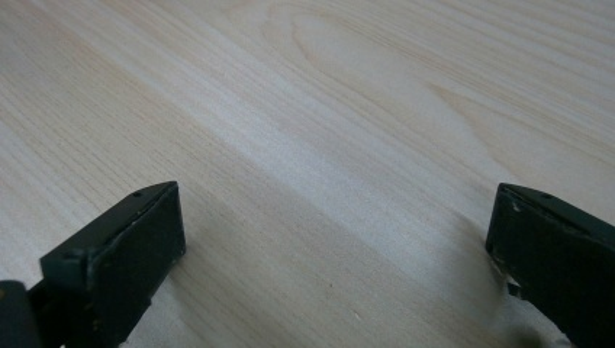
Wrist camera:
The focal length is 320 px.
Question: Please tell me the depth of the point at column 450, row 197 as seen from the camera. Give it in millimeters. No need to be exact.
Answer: Roughly 108 millimeters.

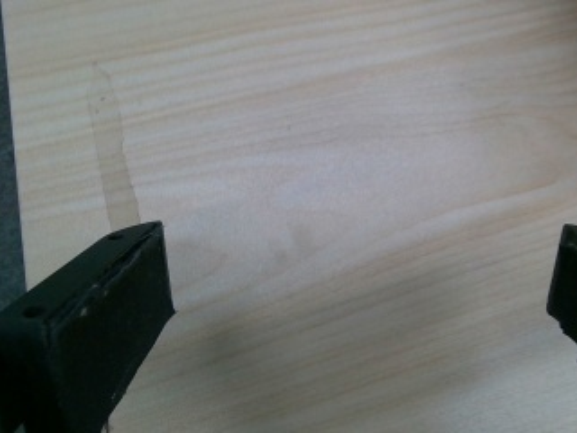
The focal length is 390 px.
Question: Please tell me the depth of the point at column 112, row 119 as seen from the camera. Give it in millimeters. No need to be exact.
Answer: Roughly 138 millimeters.

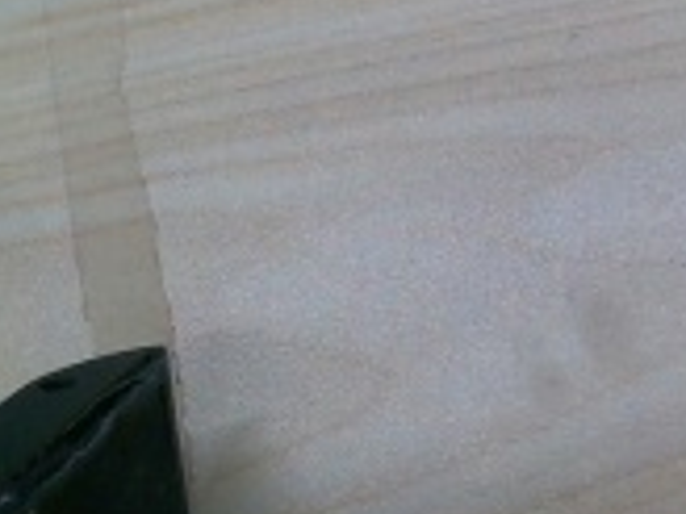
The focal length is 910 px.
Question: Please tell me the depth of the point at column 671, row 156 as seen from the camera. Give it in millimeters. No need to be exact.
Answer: Roughly 104 millimeters.

